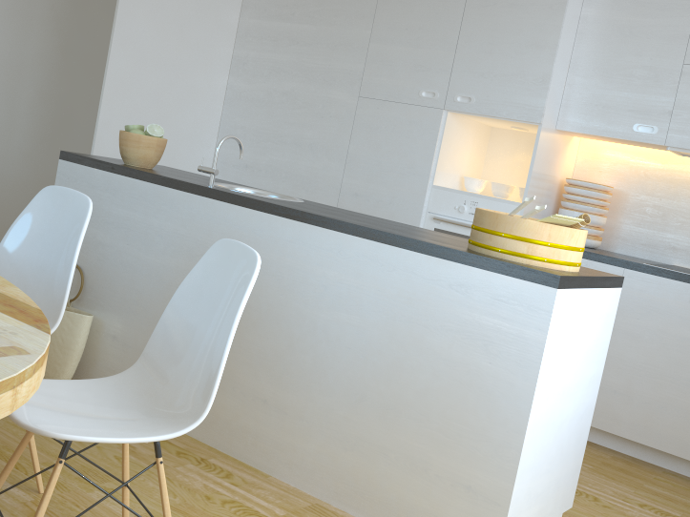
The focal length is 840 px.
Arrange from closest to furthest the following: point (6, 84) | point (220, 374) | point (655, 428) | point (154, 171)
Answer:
point (220, 374)
point (154, 171)
point (655, 428)
point (6, 84)

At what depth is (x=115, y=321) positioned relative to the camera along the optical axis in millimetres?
3561

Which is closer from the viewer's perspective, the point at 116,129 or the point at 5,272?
the point at 5,272

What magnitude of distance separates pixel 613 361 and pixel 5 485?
9.21 feet

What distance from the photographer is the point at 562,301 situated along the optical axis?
2.49 meters

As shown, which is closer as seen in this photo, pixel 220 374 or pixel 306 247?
pixel 220 374

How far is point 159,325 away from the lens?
226 centimetres

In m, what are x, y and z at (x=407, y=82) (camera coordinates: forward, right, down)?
(4.87, 0.36, -1.02)

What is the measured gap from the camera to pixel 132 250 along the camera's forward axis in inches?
138

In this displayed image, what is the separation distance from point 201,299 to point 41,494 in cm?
89

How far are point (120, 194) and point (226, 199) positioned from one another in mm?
604

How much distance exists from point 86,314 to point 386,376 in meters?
1.50

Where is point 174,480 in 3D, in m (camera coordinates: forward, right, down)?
(2.86, -0.57, 0.74)

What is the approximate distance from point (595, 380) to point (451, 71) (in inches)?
92.0

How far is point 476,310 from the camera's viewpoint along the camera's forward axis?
2.59 meters

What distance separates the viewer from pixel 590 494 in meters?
3.49

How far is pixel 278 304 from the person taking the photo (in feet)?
10.0

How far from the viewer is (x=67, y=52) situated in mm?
6247

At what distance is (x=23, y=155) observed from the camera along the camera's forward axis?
616 centimetres

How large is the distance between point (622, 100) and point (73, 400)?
10.8ft

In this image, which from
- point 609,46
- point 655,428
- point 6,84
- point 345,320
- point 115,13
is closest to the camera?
point 345,320

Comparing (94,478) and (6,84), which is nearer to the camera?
(94,478)

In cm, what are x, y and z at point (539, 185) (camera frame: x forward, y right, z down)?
(454, 106, -40)
